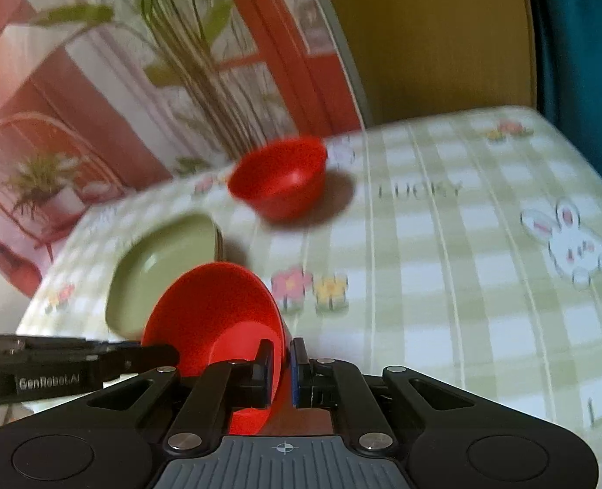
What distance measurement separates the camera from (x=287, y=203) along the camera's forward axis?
1.090 feet

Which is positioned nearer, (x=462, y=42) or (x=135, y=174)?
(x=462, y=42)

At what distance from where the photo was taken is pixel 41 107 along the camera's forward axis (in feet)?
1.449

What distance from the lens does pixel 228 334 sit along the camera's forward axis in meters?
0.205

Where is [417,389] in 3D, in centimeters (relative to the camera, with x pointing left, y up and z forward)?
(-3.2, -3.9, 7.8)

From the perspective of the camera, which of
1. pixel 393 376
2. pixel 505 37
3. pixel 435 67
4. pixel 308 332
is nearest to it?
pixel 393 376

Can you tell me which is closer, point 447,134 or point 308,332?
point 308,332

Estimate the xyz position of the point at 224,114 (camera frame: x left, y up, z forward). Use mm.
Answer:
(127, 223, 514)

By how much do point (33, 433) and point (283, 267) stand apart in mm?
284

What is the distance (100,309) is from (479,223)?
0.471m

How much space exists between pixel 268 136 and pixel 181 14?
259 mm

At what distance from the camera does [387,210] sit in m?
0.328

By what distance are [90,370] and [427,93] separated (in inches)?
21.53

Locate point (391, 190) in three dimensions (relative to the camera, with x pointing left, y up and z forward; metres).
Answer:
(-0.100, 0.060, 0.347)

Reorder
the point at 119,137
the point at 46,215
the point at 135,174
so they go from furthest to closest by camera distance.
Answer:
the point at 46,215, the point at 135,174, the point at 119,137

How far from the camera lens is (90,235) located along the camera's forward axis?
557 millimetres

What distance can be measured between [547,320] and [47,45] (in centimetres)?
75.8

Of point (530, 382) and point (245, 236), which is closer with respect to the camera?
point (530, 382)

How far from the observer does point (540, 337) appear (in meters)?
0.188

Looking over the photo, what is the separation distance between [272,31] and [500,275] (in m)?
0.418

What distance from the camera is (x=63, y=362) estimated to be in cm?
12.3

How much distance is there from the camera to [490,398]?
0.579 feet

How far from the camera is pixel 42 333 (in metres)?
0.397
